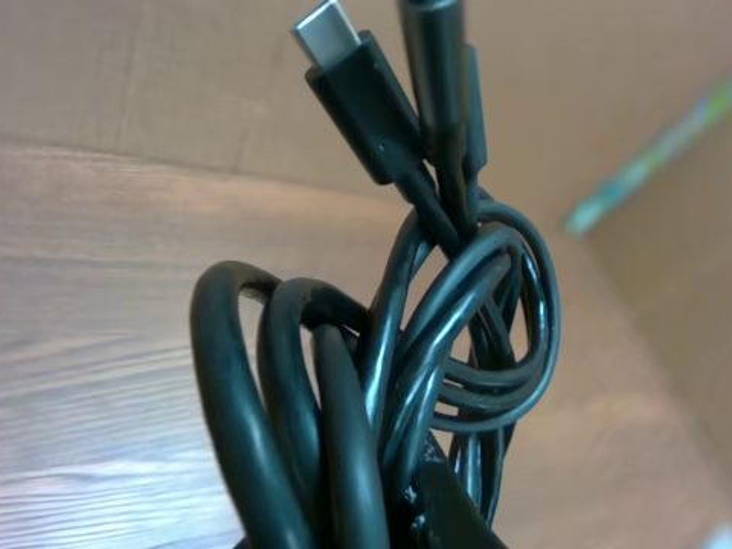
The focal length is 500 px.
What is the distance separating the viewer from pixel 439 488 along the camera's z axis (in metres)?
0.067

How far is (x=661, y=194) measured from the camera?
896 millimetres

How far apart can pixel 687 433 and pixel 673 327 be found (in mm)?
183

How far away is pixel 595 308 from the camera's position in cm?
90.2

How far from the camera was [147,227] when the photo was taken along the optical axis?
0.577 meters

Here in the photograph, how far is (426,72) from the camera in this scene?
87 millimetres

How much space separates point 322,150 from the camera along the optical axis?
699 millimetres

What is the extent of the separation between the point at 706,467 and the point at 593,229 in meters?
0.482

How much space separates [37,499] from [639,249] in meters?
0.974

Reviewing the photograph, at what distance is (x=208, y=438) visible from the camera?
1.551 ft

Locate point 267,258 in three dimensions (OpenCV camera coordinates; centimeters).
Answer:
(-12.3, -2.0, 63.0)

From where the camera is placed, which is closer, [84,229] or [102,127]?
[84,229]

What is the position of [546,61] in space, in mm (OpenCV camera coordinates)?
(248, -292, 667)

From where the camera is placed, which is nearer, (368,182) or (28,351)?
(28,351)

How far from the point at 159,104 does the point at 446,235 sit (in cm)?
56.6

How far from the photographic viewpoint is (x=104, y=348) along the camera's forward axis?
479 mm
